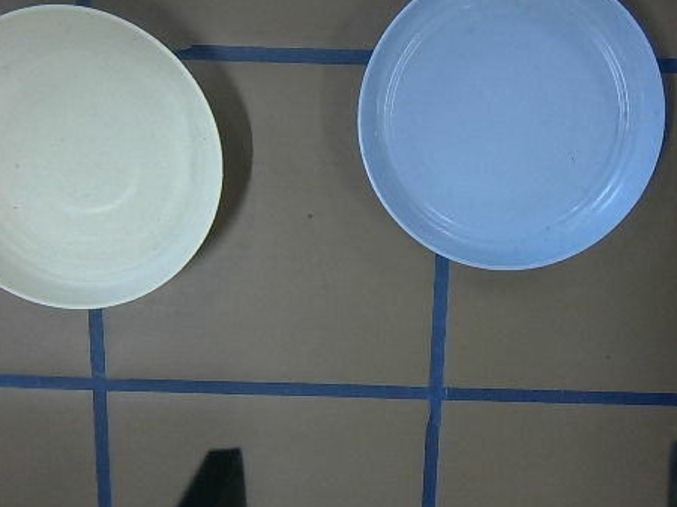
Input: With 730mm more along my pointing direction, would I still be short of the cream-white plate at 69,143? Write 1 for yes and 0 for no.
Output: 0
Input: Estimate the left/right move needed to align the gripper with the cream-white plate at 69,143. Use a full sentence.
Output: The off-center distance of the cream-white plate at 69,143 from the gripper centerline is 241mm to the left.
